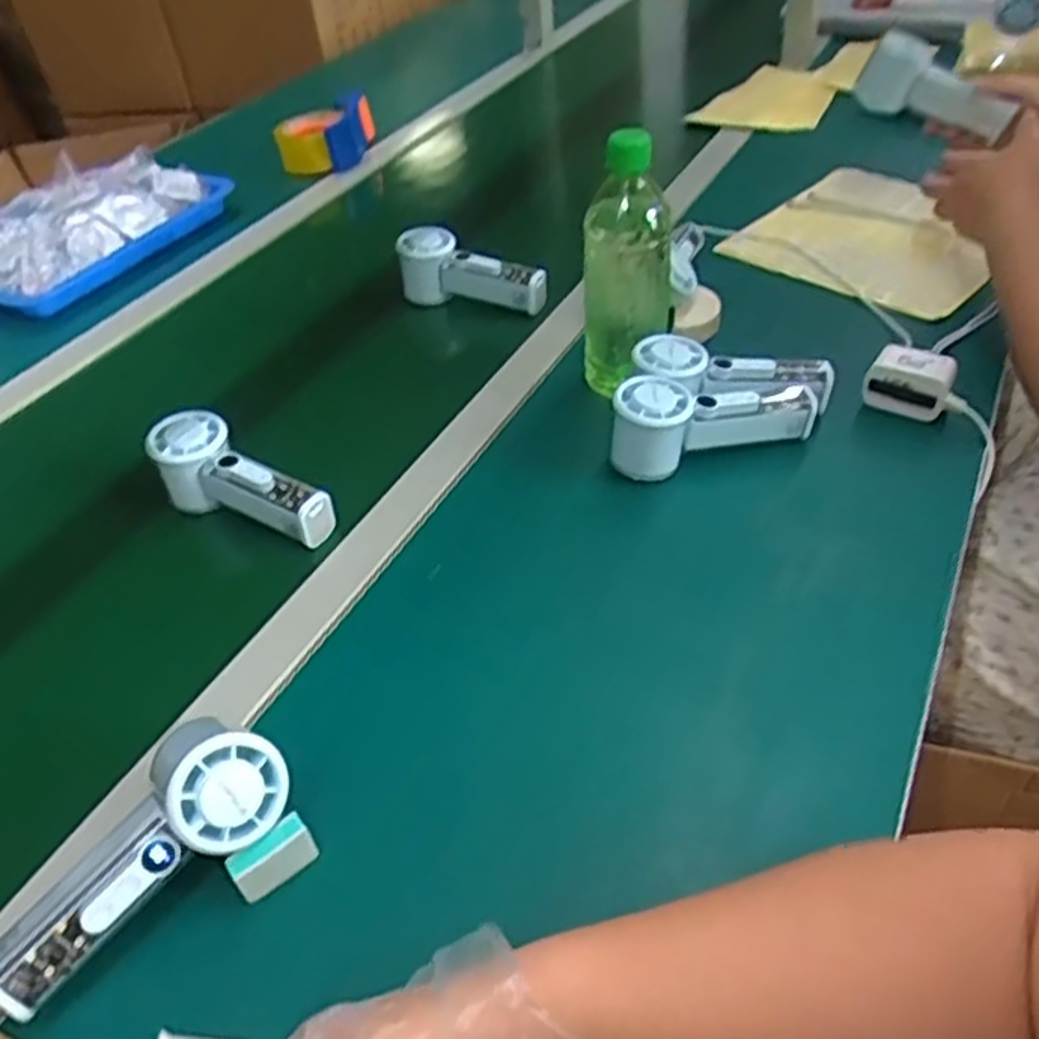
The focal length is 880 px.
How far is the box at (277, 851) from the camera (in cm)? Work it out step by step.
Edges: (234, 886), (310, 831)
Actual size ≈ 4.7 cm
Size in the image = sqrt((310 - 234)^2 + (886 - 831)^2) = 94 px
Depth = focal length * actual size / size in the image = 880 * 4.7 / 94 = 44.0 cm
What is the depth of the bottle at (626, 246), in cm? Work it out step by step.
Edges: (614, 131), (613, 395)
Actual size ≈ 20.8 cm
Size in the image = sqrt((614 - 613)^2 + (395 - 131)^2) = 264 px
Depth = focal length * actual size / size in the image = 880 * 20.8 / 264 = 69.3 cm
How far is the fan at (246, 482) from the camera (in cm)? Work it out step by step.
Edges: (151, 429), (318, 548)
Actual size ≈ 15.1 cm
Size in the image = sqrt((318 - 151)^2 + (548 - 429)^2) = 205 px
Depth = focal length * actual size / size in the image = 880 * 15.1 / 205 = 64.8 cm
